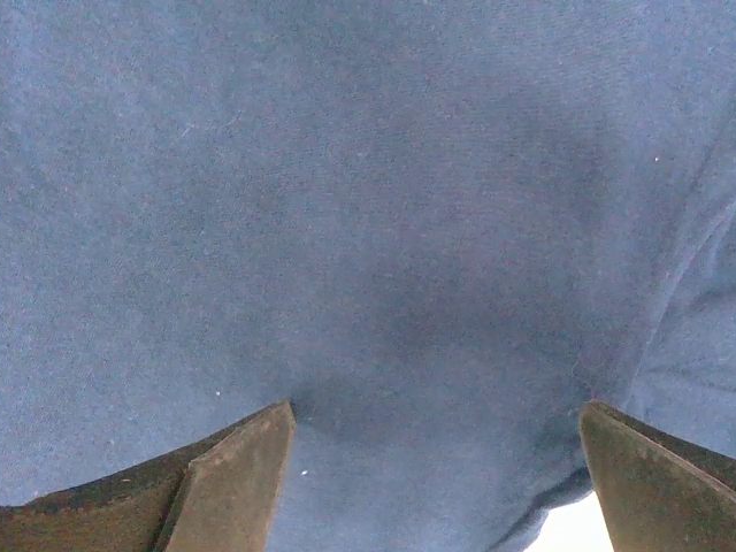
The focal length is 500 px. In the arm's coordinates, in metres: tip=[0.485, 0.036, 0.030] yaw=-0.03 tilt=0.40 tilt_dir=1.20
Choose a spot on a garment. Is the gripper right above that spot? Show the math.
Garment: at (429, 217)
Where the gripper would land: (428, 374)
Offset right in the image ≈ 0.001 m
Offset up in the image ≈ 0.051 m
Image right, in the arm's axes = (cos(yaw), sin(yaw)) = (cos(-0.03), sin(-0.03)) = (1.000, -0.030)
Image up, in the arm's axes = (-sin(yaw), cos(yaw)) = (0.030, 1.000)
Move = offset right · image right + offset up · image up = 0.001 · (1.000, -0.030) + 0.051 · (0.030, 1.000) = (0.003, 0.051) m
Target = tip + move = (0.485, 0.036) + (0.003, 0.051) = (0.488, 0.087) m
Length of the move = √(0.003² + 0.051²) = 0.051 m
Lined up (within 0.02 m)? 0.051 ≥ 0.02, so no
